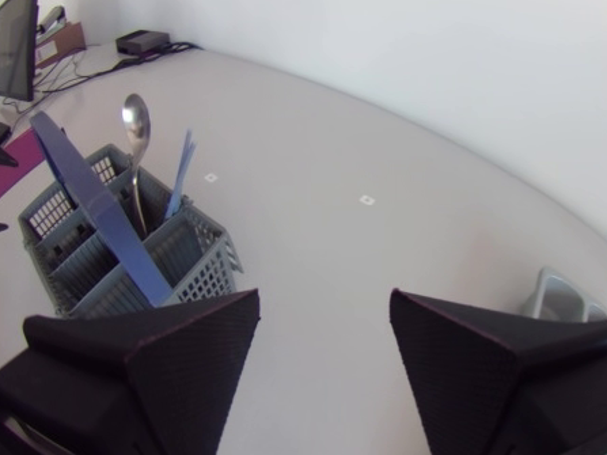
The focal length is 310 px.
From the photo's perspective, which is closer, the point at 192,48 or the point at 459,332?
the point at 459,332

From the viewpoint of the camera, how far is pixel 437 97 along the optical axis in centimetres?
52.8

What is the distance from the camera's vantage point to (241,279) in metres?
0.346

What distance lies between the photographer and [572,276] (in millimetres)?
356

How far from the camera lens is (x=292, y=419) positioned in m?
0.252

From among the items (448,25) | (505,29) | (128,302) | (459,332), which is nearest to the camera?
(459,332)

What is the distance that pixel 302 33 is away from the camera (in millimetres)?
615

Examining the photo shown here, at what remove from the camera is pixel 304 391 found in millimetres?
269

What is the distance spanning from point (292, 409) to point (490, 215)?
0.405m

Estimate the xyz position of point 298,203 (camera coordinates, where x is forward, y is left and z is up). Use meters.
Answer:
(0.425, 0.008, 0.034)

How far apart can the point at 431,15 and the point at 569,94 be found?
29.0 centimetres

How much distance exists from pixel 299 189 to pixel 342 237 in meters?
0.100

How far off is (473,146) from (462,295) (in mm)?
353

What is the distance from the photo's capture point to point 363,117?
1.912ft

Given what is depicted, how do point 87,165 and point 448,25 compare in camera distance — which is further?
point 448,25

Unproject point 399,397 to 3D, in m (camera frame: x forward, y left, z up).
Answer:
(0.265, -0.093, -0.172)

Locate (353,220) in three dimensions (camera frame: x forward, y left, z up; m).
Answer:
(0.410, -0.067, 0.009)

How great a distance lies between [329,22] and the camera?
1.835 ft

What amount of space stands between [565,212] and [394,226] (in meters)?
0.398

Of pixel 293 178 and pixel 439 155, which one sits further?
pixel 439 155

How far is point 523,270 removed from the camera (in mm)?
364

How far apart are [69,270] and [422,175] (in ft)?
1.652

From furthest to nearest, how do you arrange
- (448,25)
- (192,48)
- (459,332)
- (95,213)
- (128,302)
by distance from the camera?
(192,48), (448,25), (128,302), (95,213), (459,332)
